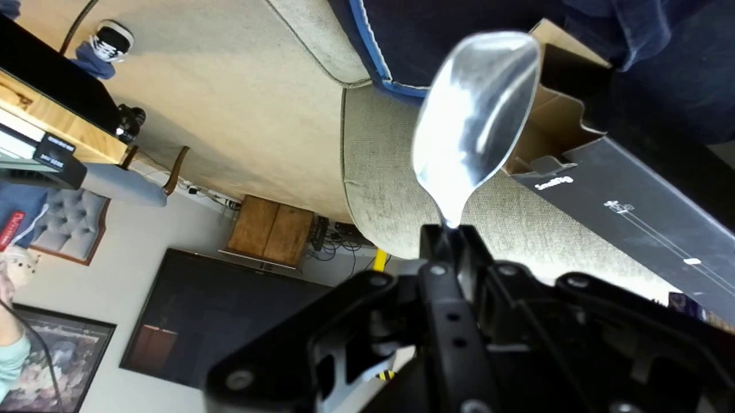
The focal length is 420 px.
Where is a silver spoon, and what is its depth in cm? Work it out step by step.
Position in the image: (475, 108)
Opposite edges: (433, 199), (511, 32)
Size in pixels = sqrt((511 - 433)^2 + (199 - 32)^2) = 184 px
Actual size ≈ 6.2 cm
Distance = focal length * actual size / size in pixels = 420 * 6.2 / 184 = 14.2 cm
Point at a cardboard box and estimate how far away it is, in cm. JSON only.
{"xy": [641, 184], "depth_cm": 29.1}
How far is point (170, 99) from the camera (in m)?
2.074
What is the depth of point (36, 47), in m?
0.499
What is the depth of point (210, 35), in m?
1.495
